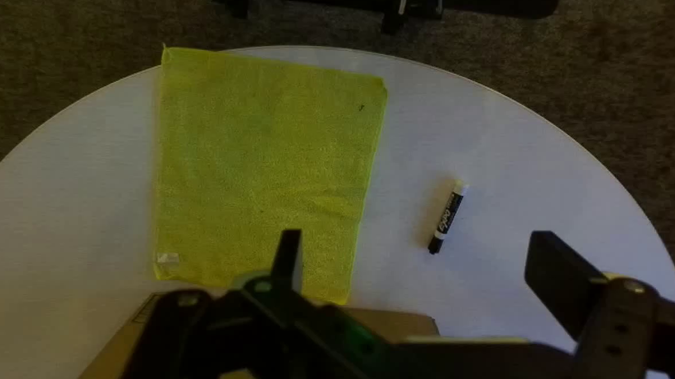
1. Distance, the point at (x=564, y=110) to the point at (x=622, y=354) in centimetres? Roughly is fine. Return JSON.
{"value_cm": 135}
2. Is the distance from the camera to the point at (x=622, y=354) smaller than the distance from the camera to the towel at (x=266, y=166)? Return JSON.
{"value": true}
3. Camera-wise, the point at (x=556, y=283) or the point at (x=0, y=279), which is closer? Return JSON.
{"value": "point at (x=556, y=283)"}
